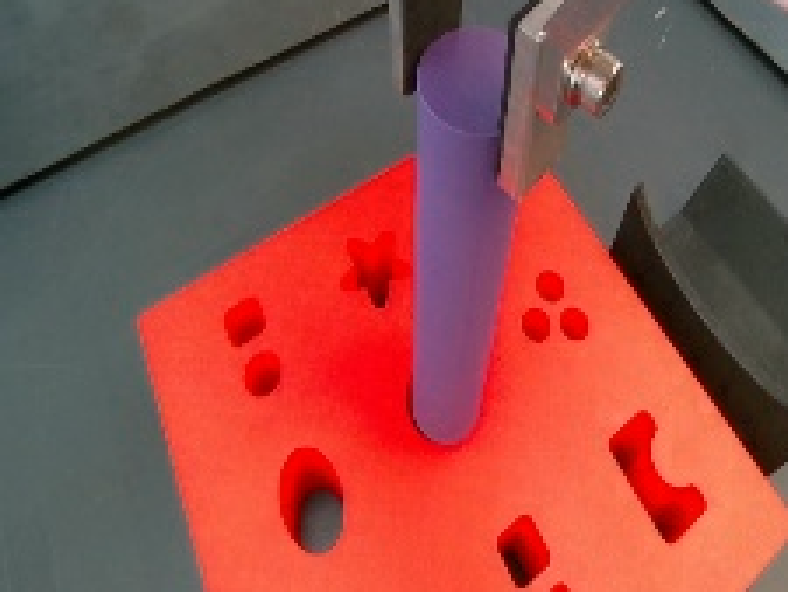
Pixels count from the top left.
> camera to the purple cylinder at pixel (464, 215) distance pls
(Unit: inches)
6.2 inches
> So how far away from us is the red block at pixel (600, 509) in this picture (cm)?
24.1 centimeters
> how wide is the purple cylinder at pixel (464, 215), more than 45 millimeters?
nope
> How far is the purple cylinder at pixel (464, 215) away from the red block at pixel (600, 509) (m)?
0.143 meters
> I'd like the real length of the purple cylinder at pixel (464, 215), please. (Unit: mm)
144 millimeters
